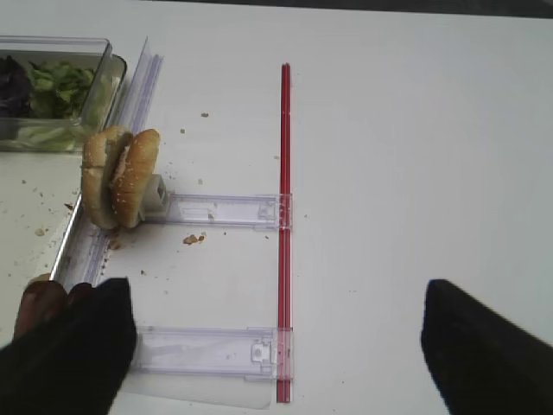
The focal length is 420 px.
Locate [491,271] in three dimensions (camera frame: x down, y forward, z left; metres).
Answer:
(0.068, 0.379, -0.189)

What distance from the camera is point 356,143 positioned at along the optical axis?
467 mm

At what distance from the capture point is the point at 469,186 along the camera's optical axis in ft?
1.432

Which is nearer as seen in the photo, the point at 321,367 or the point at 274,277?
the point at 321,367

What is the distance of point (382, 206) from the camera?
0.417 meters

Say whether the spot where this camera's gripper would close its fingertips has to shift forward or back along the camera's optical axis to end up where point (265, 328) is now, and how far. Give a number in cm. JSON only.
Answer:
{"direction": "forward", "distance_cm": 21.9}

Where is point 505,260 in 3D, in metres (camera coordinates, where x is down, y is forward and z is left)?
(0.060, 0.386, -0.206)

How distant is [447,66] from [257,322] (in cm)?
42.0

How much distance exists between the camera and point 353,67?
548 millimetres

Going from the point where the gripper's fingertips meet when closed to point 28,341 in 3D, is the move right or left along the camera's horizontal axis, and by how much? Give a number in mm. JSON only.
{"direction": "left", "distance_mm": 49}

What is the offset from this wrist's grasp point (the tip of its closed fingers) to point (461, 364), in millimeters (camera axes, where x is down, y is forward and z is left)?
(6, -22, -42)

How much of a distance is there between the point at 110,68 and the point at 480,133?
0.426m

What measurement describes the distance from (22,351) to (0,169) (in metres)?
0.413

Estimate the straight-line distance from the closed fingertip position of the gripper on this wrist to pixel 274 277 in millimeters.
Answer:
250

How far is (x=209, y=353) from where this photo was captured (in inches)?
12.83

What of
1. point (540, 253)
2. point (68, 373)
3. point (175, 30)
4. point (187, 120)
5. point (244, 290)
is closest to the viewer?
point (68, 373)

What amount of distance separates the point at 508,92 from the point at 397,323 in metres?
0.350

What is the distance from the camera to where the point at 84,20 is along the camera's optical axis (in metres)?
0.583

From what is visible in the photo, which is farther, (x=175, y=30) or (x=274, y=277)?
(x=175, y=30)

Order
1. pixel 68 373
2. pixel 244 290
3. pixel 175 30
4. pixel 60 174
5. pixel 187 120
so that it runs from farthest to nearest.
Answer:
pixel 175 30 > pixel 187 120 > pixel 60 174 > pixel 244 290 > pixel 68 373

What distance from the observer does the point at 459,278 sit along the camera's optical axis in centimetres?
37.4

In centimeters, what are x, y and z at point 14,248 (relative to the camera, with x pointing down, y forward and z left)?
(4.7, 37.0, 23.0)

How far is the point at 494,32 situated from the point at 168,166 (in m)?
0.499

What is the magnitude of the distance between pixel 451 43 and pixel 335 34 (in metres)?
0.160

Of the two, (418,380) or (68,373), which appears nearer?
(68,373)

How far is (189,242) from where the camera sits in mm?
383

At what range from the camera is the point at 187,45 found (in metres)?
0.561
